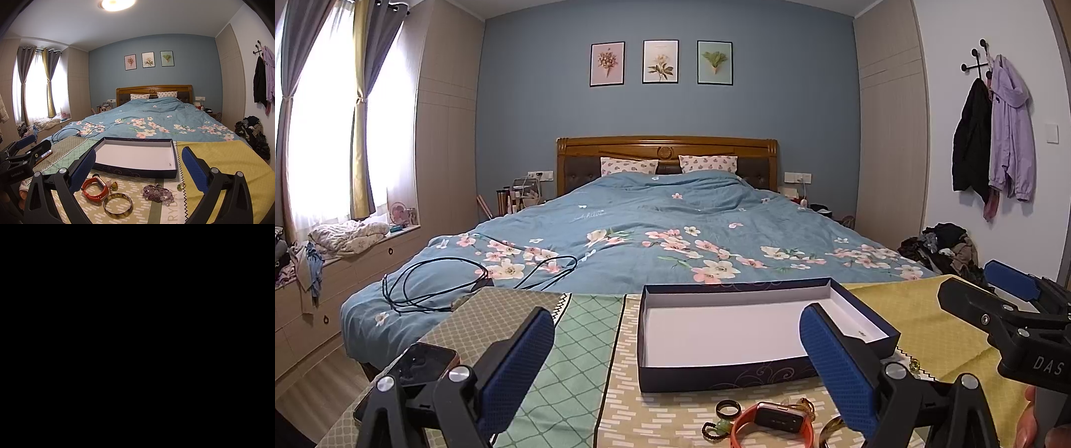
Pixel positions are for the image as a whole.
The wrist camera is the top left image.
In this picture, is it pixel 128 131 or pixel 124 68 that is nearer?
pixel 128 131

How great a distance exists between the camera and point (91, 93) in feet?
9.441

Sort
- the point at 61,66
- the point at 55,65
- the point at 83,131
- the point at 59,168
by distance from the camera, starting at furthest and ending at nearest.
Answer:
the point at 61,66
the point at 55,65
the point at 83,131
the point at 59,168

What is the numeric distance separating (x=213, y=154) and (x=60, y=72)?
318.2cm

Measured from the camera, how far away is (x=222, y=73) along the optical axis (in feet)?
5.664

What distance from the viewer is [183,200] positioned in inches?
6.27

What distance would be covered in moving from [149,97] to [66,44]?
2530 millimetres

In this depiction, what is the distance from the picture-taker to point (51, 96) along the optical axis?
187.3cm

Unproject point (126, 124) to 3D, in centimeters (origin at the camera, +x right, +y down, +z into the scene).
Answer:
(-9.4, 3.9, 84.6)

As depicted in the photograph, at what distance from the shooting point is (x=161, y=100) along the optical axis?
2.008 m

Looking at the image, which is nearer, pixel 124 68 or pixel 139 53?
pixel 139 53

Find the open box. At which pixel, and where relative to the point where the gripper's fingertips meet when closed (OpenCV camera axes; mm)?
[137, 156], offset (-2, 92, 227)

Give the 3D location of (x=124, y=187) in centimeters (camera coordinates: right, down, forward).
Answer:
(-3.5, 16.6, 22.1)

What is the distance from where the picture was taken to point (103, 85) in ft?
8.861

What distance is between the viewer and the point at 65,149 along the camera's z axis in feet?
1.266

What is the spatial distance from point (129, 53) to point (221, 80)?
2.386m

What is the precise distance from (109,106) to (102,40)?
1.839 metres

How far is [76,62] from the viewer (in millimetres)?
2184
